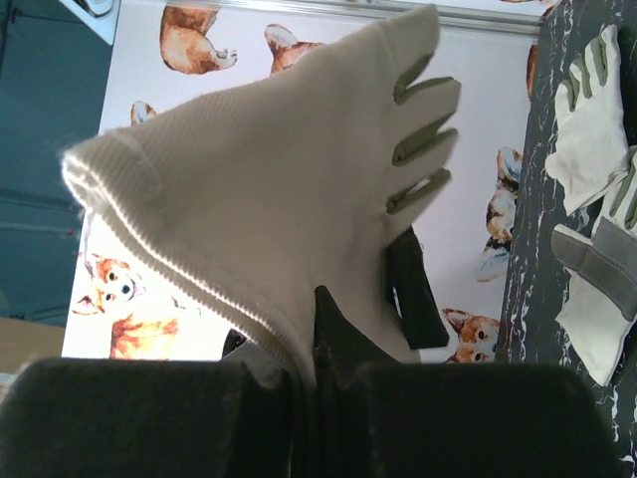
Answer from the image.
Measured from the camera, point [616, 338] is 42cm away.
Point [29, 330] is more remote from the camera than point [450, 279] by 128cm.
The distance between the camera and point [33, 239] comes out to 252cm.
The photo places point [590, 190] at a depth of 50cm.
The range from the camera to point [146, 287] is 88cm.
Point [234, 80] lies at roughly 88cm from the camera.
